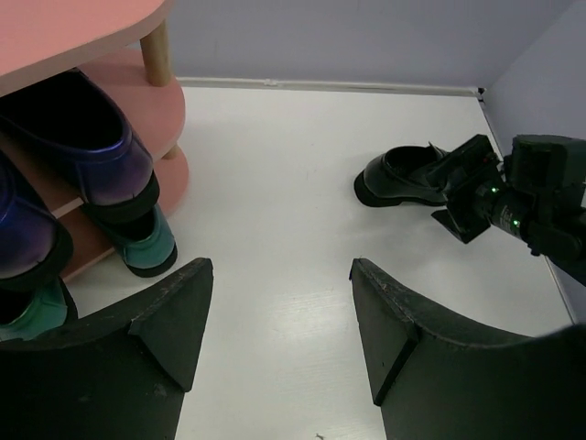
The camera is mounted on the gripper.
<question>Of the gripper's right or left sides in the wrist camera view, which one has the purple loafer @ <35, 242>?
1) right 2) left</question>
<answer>2</answer>
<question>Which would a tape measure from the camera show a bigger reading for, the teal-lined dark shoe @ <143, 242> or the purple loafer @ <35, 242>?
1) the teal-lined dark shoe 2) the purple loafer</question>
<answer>1</answer>
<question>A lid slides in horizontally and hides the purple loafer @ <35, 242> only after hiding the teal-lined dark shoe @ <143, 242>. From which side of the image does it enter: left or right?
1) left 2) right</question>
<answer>2</answer>
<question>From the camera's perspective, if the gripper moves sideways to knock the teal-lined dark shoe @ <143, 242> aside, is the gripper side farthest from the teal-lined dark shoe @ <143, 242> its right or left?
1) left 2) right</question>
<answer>2</answer>
